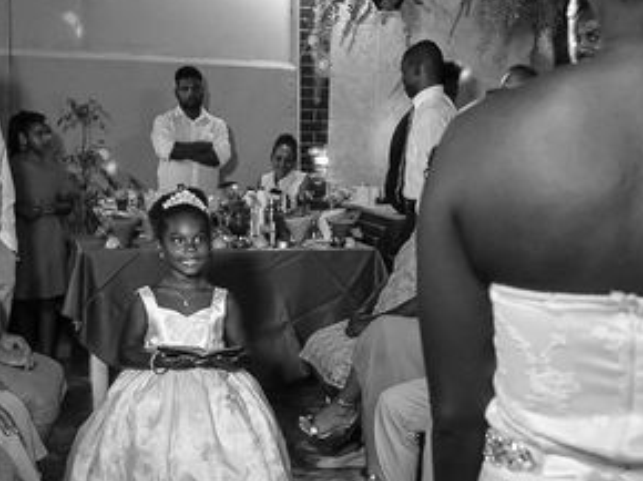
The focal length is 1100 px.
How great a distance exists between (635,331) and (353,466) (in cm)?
396

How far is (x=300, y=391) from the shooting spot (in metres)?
6.17

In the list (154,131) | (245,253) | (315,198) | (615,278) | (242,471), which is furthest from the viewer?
(154,131)

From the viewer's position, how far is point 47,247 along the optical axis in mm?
7180

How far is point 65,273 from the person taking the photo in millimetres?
7235

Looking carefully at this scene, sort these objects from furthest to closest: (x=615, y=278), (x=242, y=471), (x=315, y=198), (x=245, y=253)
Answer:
(x=315, y=198)
(x=245, y=253)
(x=242, y=471)
(x=615, y=278)

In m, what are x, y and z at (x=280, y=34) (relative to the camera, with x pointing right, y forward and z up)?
(-0.38, 10.44, 1.93)

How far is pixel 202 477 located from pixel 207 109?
693 centimetres

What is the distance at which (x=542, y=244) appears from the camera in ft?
3.62

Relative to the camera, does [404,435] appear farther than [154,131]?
No

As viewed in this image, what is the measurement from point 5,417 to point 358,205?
4181 millimetres

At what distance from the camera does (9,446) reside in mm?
3484

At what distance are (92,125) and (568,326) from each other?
8.88 meters

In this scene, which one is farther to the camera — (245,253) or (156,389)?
(245,253)

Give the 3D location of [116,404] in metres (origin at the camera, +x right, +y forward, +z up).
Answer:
(-0.68, 3.66, -0.55)

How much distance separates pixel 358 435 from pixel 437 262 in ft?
13.0

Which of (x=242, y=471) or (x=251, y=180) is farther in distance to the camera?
(x=251, y=180)

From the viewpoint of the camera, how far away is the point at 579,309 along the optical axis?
1.09 meters

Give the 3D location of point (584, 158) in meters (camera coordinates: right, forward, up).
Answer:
(0.26, 1.06, 0.08)

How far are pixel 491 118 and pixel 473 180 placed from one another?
2.6 inches

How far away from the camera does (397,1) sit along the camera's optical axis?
331 inches

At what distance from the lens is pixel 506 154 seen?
1.12 metres

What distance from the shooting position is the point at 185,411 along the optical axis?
3.61 meters
